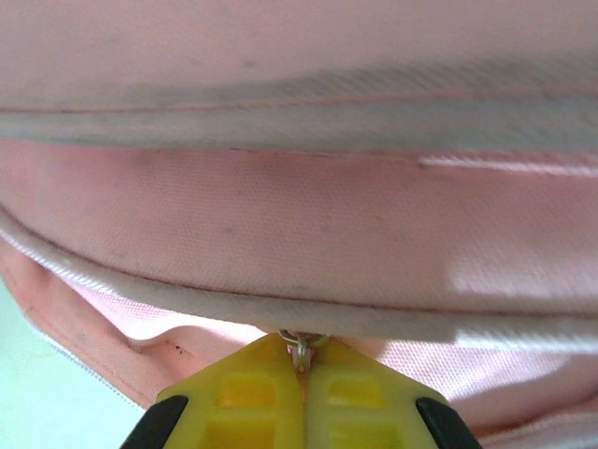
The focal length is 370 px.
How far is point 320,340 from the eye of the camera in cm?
7.8

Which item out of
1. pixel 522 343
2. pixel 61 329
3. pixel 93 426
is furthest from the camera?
pixel 93 426

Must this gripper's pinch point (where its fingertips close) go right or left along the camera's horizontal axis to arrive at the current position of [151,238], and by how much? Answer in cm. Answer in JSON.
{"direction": "left", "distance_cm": 3.4}

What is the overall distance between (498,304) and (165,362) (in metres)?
0.109

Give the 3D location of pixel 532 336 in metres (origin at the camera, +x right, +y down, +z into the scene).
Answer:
(0.043, 0.020, 0.066)

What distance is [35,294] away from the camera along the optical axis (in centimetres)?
12.4

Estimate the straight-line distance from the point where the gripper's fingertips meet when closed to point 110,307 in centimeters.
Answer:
6.1

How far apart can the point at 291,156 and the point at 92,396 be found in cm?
20.7

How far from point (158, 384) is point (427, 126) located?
118 mm

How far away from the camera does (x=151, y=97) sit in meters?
0.081

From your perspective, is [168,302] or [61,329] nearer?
[168,302]

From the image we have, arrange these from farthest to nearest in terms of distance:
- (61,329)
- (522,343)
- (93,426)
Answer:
(93,426) > (61,329) > (522,343)

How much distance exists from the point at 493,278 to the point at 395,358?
0.036m

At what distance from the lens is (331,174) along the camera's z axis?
0.252 ft

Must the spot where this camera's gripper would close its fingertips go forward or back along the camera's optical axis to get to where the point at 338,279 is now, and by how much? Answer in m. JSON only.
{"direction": "back", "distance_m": 0.020}

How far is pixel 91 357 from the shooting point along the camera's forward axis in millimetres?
125

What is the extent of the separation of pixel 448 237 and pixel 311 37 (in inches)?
1.96

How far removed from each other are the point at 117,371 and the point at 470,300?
0.116 metres

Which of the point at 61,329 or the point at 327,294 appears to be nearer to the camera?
the point at 327,294

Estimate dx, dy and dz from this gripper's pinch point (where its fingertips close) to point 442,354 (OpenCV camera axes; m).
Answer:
(0.036, 0.000, 0.001)

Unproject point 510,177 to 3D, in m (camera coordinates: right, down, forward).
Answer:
(0.042, -0.009, 0.072)

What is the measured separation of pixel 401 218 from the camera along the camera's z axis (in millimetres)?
73

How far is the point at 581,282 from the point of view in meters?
0.066

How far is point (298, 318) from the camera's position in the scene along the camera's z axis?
0.244ft

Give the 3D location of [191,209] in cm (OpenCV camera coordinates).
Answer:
(-2.4, -0.3, 8.2)

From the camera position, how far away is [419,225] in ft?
0.237

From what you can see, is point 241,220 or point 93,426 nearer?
point 241,220
